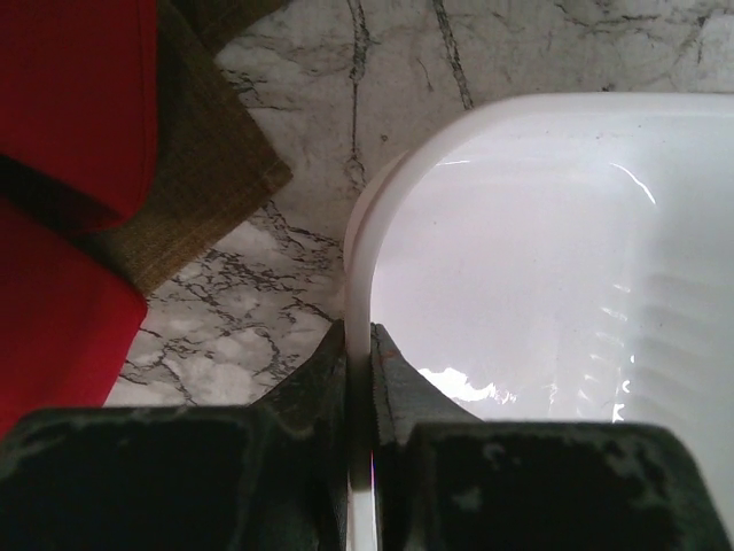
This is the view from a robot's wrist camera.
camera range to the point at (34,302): 13 centimetres
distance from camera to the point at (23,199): 13 centimetres
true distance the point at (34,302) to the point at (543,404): 21 centimetres
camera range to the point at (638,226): 20 centimetres
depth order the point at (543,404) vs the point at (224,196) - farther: the point at (543,404)
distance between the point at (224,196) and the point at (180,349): 7 centimetres
